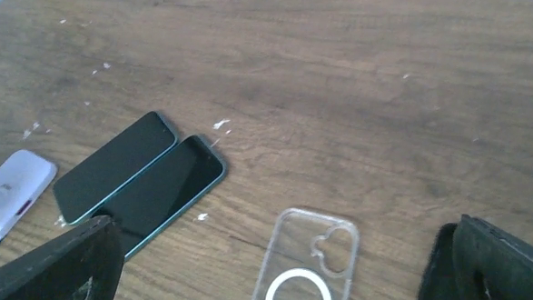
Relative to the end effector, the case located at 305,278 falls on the right.
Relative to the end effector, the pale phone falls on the left.
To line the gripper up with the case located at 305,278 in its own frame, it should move 1.6 cm to the right and 19.0 cm down.
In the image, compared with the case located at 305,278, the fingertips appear higher.
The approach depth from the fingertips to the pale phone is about 26.6 cm.
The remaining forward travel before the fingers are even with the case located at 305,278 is 14.4 cm.
